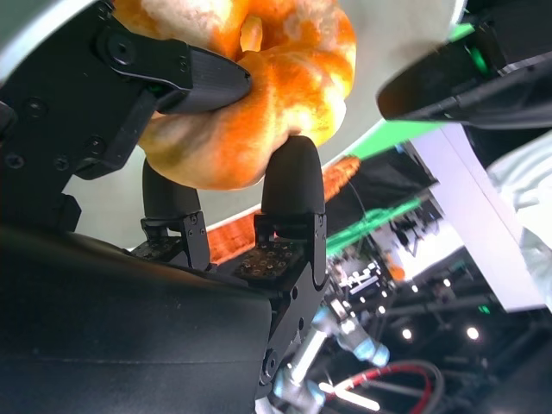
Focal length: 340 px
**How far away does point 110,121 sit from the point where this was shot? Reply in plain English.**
The camera sees point 110,121 at a depth of 6.6 cm.

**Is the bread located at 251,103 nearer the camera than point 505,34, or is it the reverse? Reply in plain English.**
Out of the bread located at 251,103 and point 505,34, closest to the camera is the bread located at 251,103.

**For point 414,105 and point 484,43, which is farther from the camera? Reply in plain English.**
Depth comparison of point 414,105 and point 484,43: the farther is point 414,105.

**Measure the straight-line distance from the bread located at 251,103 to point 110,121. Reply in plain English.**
As the crow flies, the bread located at 251,103 to point 110,121 is 4.5 cm.

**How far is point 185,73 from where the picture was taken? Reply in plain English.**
The distance from the camera to point 185,73 is 7.9 cm.

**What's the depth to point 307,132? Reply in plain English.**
The distance between the lens and point 307,132 is 12.0 cm.

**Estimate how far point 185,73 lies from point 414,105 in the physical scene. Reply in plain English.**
A string stretched from point 414,105 to point 185,73 would measure 12.2 cm.

